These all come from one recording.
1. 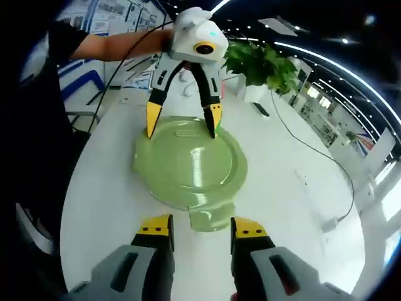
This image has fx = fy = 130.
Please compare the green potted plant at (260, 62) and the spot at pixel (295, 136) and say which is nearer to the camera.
The green potted plant at (260, 62) is closer to the camera.
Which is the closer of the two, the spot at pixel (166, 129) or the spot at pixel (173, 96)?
The spot at pixel (166, 129) is the nearer one.
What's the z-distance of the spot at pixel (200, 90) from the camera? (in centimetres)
About 21.7 cm from the camera.
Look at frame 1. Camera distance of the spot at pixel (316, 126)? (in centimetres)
I'd estimate 289.7 cm.
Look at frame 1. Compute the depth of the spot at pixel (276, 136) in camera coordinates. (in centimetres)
Close to 46.4 cm.
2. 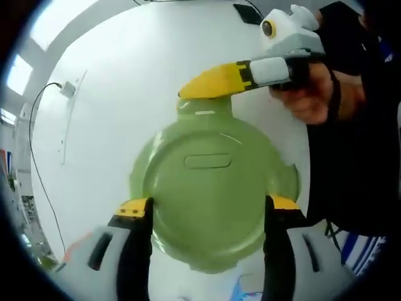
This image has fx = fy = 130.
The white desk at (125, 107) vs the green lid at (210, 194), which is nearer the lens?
The green lid is nearer.
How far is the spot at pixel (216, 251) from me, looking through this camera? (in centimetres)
About 10.5 cm from the camera.
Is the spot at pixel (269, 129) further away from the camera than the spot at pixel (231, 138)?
Yep.
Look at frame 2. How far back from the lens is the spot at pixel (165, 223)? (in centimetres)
Looks like 11.3 cm.
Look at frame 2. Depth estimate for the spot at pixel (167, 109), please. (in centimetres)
Estimated at 21.1 cm.
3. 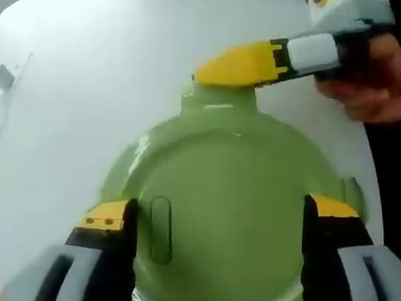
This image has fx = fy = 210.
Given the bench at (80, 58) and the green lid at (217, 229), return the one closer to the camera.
It's the green lid.
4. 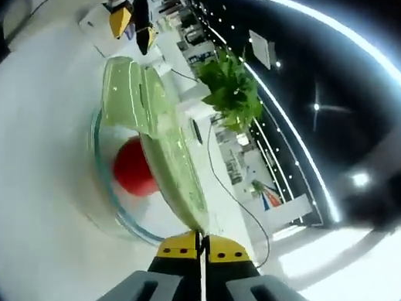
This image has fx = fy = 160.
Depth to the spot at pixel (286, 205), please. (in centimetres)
454.5 cm, roughly.
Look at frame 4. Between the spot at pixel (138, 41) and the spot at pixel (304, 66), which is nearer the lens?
The spot at pixel (138, 41).
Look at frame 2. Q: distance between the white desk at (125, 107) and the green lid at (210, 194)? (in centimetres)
It's about 22.0 cm.
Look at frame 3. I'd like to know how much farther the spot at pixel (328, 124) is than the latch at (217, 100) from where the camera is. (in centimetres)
The spot at pixel (328, 124) is 7.0 cm farther back.
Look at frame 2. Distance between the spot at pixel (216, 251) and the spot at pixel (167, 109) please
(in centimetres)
About 21.5 cm, straight-line.
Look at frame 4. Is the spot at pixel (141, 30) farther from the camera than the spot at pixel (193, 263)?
Yep.
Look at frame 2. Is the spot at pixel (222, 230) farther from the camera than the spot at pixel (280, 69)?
Yep.
